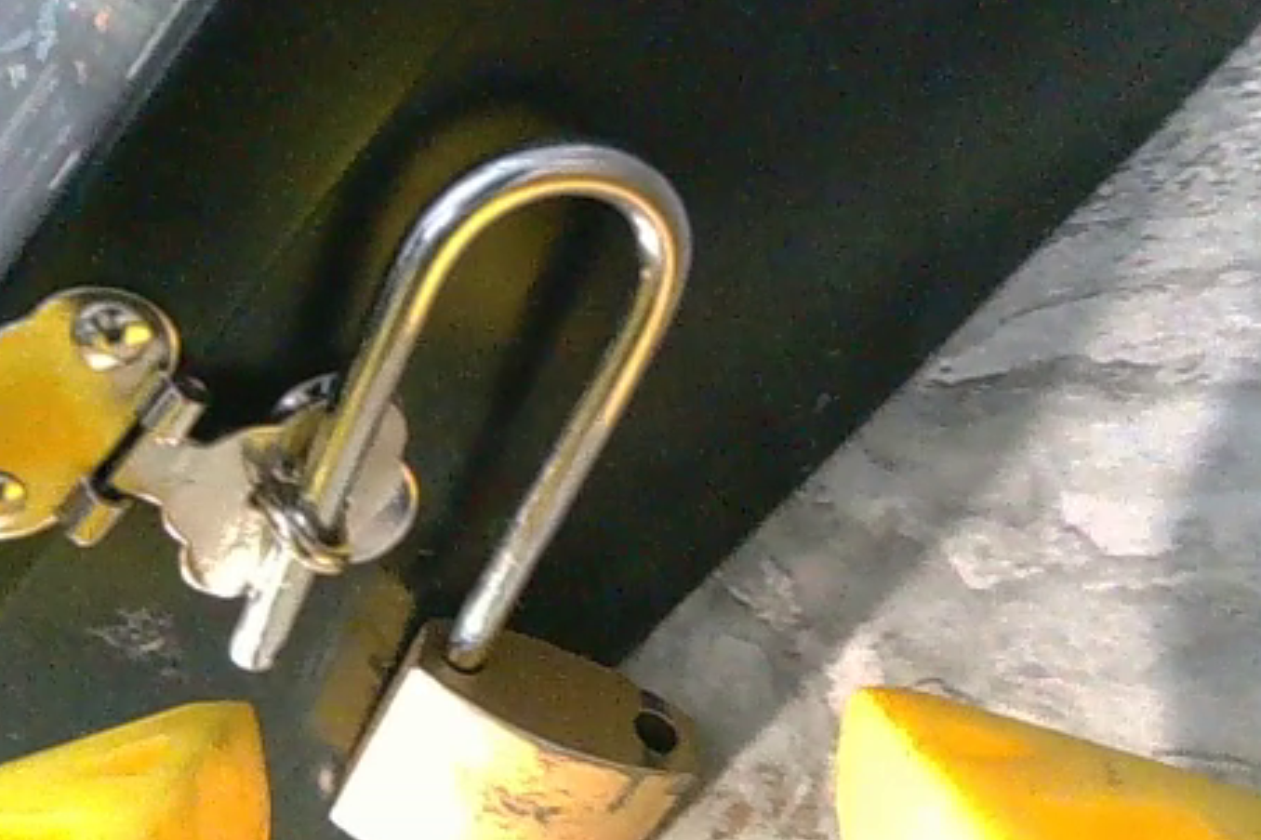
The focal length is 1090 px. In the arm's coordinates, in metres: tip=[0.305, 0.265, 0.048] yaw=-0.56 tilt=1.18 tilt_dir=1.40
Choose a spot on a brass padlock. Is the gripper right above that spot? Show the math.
Brass padlock: at (495, 785)
Going straight down, the gripper lands at: (761, 799)
Gap right in the picture ≈ -0.014 m
Gap up in the picture ≈ 0.000 m
Picture right, in the arm's axes = (cos(yaw), sin(yaw)) = (cos(-0.56), sin(-0.56)) = (0.847, -0.531)
Picture up, in the arm's axes = (-sin(yaw), cos(yaw)) = (0.531, 0.847)
Move = gap right × picture right + gap up × picture up = -0.014 × (0.847, -0.531) + 0.000 × (0.531, 0.847) = (-0.012, 0.007) m
New position = tip + move = (0.305, 0.265) + (-0.012, 0.007) = (0.293, 0.272) m
Distance to move = √((-0.012)² + 0.007²) = 0.014 m
Lined up (within 0.02 m)? 0.014 < 0.02, so yes
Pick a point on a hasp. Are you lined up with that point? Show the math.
Hasp: at (37, 406)
Going straight down, the gripper lands at: (761, 799)
Gap right in the picture ≈ -0.011 m
Gap up in the picture ≈ 0.020 m
Picture right, in the arm's axes = (cos(yaw), sin(yaw)) = (cos(-0.56), sin(-0.56)) = (0.847, -0.531)
Picture up, in the arm's axes = (-sin(yaw), cos(yaw)) = (0.531, 0.847)
Move = gap right × picture right + gap up × picture up = -0.011 × (0.847, -0.531) + 0.020 × (0.531, 0.847) = (0.001, 0.023) m
New position = tip + move = (0.305, 0.265) + (0.001, 0.023) = (0.306, 0.288) m
Distance to move = √(0.001² + 0.023²) = 0.023 m
Lined up (within 0.02 m)? 0.023 ≥ 0.02, so no
